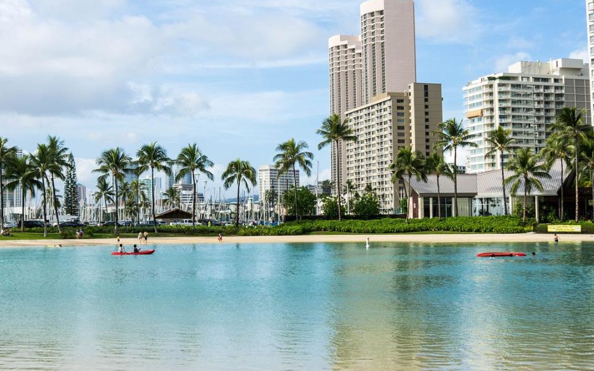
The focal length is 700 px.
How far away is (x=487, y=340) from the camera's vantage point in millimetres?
21759

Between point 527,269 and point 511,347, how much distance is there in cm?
2723

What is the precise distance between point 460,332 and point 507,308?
6562 millimetres

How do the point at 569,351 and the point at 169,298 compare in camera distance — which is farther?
the point at 169,298

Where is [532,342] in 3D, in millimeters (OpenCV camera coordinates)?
(6792, 4553, 21483)

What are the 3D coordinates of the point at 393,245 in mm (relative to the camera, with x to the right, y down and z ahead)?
(10163, 6394, 77042)

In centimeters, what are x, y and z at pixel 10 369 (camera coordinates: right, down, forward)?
(-711, 457, 1723)

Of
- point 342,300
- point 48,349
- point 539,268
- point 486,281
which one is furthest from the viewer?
point 539,268

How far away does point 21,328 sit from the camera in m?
23.7

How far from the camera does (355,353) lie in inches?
769

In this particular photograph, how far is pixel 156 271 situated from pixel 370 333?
92.5 ft

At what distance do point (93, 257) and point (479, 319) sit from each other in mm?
43398

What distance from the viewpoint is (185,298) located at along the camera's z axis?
3261 cm

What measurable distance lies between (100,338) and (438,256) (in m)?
41.0

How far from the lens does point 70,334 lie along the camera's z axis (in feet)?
73.7

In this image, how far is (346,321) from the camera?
25379 millimetres

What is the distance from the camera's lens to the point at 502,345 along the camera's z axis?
2101 cm

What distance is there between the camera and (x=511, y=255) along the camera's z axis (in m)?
58.7

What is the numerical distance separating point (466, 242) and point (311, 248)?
17103mm

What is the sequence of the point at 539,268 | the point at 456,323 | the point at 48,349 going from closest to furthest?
the point at 48,349, the point at 456,323, the point at 539,268

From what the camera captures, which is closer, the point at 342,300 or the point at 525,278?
the point at 342,300

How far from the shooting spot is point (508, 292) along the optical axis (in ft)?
113
